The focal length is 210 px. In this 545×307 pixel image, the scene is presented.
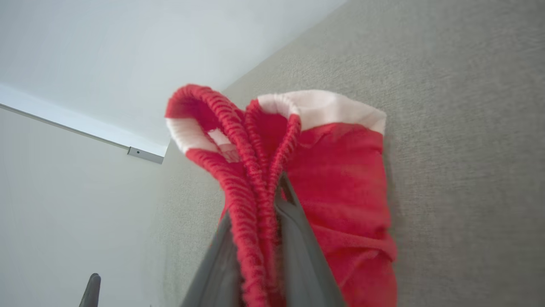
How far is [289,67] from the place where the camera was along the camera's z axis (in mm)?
341

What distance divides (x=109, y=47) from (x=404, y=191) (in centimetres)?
77.1

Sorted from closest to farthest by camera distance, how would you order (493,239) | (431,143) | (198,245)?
(493,239) < (431,143) < (198,245)

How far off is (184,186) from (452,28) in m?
0.488

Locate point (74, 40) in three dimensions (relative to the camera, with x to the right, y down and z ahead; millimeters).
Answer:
(-551, -357, 549)

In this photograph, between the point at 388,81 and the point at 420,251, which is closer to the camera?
the point at 420,251

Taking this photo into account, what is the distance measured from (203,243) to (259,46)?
0.463 metres

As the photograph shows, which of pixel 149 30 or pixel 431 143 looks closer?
pixel 431 143

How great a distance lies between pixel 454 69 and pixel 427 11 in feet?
0.276

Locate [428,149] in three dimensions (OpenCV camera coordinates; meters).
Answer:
(0.114, -0.014, 0.151)

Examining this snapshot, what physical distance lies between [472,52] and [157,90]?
778 millimetres

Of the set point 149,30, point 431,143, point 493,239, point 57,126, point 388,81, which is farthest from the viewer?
point 57,126

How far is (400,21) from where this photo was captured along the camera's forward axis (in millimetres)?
211

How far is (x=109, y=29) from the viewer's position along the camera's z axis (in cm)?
51.5

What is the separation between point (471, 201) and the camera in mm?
125

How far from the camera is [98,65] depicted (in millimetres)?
619

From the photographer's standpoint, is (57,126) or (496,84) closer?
(496,84)

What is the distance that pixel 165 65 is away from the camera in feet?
1.945

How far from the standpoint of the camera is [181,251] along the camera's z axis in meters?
0.368

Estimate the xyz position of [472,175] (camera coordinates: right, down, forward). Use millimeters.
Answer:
(126, 4, 128)

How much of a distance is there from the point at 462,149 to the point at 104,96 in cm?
99.0

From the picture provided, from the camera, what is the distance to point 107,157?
1.010 meters

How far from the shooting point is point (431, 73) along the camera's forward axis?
168 mm
